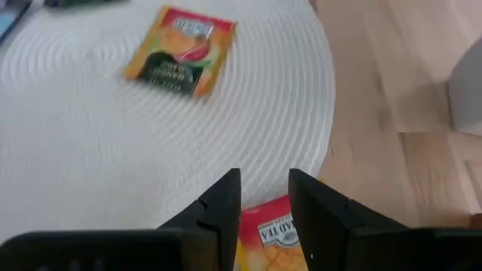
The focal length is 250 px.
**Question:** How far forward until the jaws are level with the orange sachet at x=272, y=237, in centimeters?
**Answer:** Approx. 1.2 centimeters.

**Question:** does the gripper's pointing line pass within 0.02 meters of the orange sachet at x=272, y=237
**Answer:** No

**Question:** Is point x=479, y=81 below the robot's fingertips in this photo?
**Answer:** No.

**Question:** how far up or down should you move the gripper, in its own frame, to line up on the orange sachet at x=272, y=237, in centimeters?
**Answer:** Down 4.5 centimeters.

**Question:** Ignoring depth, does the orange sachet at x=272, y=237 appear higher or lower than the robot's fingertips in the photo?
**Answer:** Lower.

